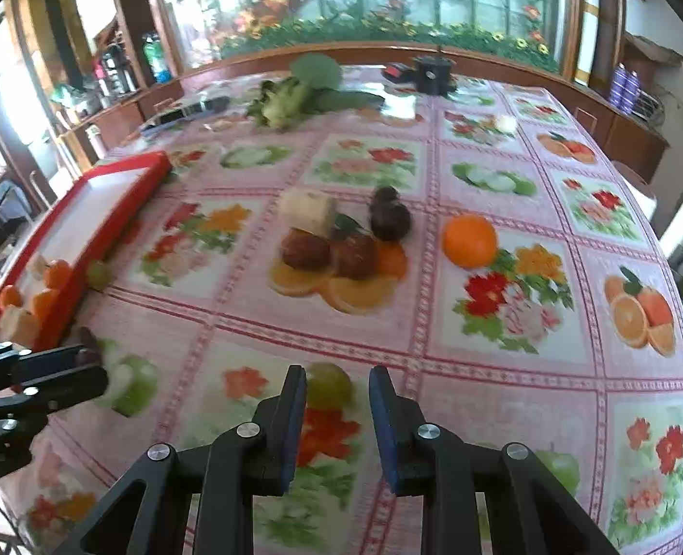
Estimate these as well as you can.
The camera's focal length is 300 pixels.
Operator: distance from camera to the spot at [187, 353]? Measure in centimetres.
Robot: about 15.6 centimetres
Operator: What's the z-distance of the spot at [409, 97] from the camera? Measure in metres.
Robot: about 0.383 metres
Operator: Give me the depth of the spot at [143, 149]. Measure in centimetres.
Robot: about 37.9 centimetres
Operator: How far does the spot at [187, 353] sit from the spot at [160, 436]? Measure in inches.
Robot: about 2.1 inches
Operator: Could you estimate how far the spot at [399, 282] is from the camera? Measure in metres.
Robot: about 0.177 metres
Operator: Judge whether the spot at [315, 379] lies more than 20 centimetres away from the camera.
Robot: no
